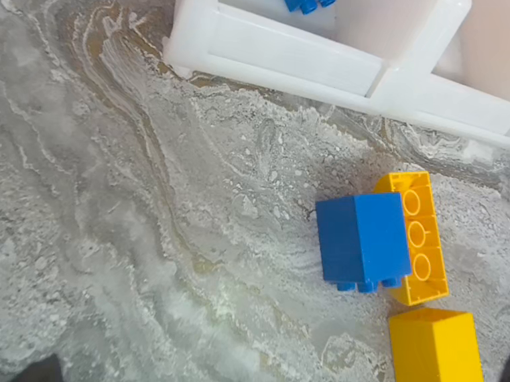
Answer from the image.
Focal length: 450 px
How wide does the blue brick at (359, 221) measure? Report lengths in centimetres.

4.3

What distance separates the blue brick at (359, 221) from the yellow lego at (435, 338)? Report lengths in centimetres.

6.9

